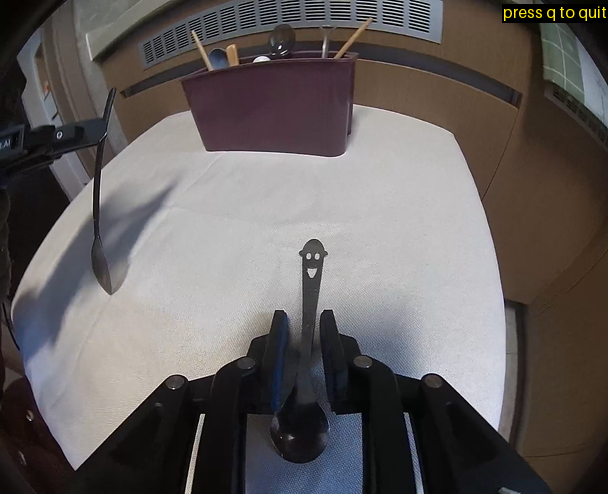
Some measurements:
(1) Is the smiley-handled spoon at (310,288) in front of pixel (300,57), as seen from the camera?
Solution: Yes.
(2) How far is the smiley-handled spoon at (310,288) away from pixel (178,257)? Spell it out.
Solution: Four inches.
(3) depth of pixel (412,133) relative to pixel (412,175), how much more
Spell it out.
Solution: Two inches.
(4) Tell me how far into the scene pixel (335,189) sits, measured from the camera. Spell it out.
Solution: Eight inches.
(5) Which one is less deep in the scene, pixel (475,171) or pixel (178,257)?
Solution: Pixel (178,257).
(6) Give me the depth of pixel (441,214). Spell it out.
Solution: Seven inches.
